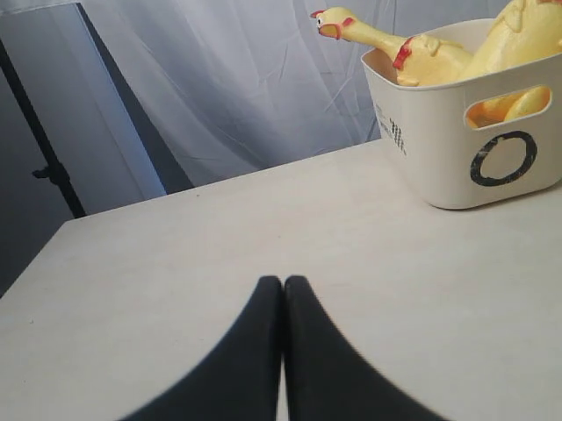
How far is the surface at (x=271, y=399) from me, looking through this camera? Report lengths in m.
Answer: 0.065 m
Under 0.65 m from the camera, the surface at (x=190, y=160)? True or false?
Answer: false
